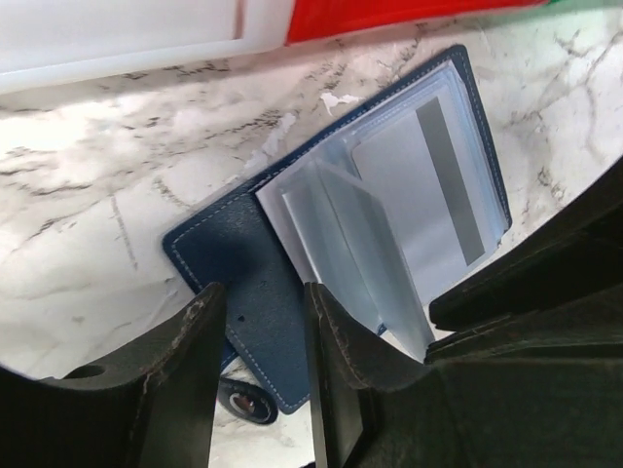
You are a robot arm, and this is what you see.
Input: The spot at pixel (267, 338) — depth, in millimeters? Roughly is fine. Digits only.
Output: 183
Input: Depth reading at the spot at pixel (370, 101), in millimeters? Roughly is fine. Digits only.
Output: 183
Input: which one is more distant the spot at pixel (68, 78) or the spot at pixel (126, 270)
Output: spot at pixel (126, 270)
Input: Any idea how far the spot at pixel (126, 270) is from the spot at pixel (211, 214), in millimeters? Roughly is fine. Digits only.
Output: 38
